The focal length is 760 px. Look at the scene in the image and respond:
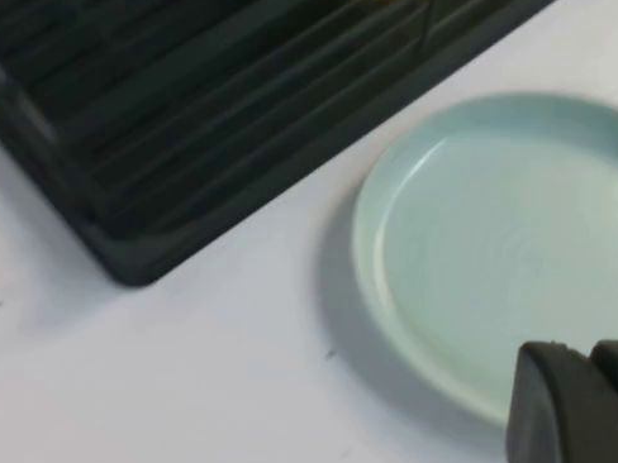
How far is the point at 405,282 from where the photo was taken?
0.380 metres

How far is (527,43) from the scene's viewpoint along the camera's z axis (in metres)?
0.453

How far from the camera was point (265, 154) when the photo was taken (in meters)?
0.399

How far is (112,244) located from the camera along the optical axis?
1.200 feet

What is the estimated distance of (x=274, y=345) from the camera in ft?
1.191

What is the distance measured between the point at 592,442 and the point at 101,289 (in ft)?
1.074

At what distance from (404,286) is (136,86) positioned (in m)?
0.160

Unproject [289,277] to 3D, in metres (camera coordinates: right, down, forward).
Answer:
(-0.010, 0.023, 0.382)

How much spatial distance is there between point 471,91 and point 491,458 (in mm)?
204

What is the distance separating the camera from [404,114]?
1.414ft

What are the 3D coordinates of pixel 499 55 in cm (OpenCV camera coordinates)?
(10.9, -10.1, 44.8)

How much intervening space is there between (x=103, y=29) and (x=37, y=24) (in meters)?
0.040

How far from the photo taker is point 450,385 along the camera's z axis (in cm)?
34.2

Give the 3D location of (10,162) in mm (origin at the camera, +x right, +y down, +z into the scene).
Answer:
(-167, -39, 426)

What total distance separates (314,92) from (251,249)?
0.307 feet

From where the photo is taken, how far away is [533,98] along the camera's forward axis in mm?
417

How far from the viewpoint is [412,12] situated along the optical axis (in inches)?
17.63

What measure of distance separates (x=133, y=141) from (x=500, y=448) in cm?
23.9
